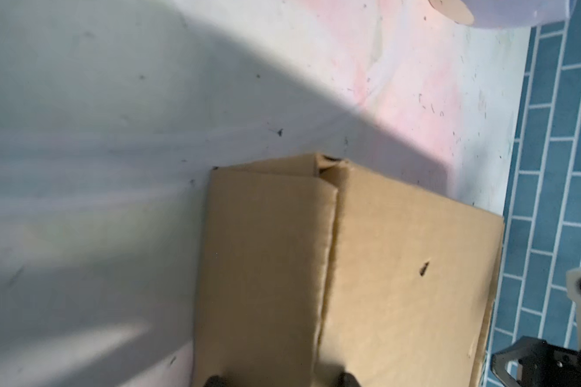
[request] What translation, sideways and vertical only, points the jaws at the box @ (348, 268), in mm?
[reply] right: 19 millimeters, up: 38 millimeters
